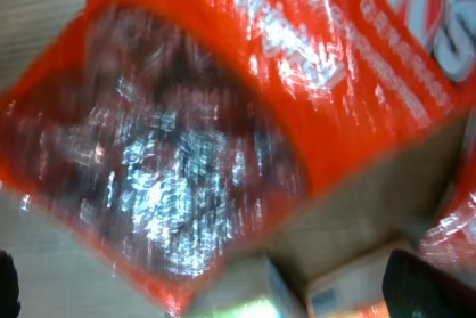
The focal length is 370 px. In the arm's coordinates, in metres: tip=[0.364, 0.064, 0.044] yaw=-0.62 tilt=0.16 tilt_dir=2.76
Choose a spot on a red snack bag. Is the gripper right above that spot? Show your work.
Red snack bag: at (475, 236)
Where the gripper would land: (205, 236)
Gap right in the image ≈ 0.088 m
Gap up in the image ≈ -0.012 m
Image right, in the arm's axes = (cos(yaw), sin(yaw)) = (cos(-0.62), sin(-0.62)) = (0.814, -0.581)
Image up, in the arm's axes = (-sin(yaw), cos(yaw)) = (0.581, 0.814)
Move = gap right * image right + gap up * image up = 0.088 * (0.814, -0.581) + (-0.012) * (0.581, 0.814) = (0.065, -0.061) m
New position = tip + move = (0.364, 0.064) + (0.065, -0.061) = (0.429, 0.003) m
Length of the move = sqrt(0.065^2 + (-0.061)^2) = 0.089 m
Lined up (within 0.02 m)? 0.089 >= 0.02, so no
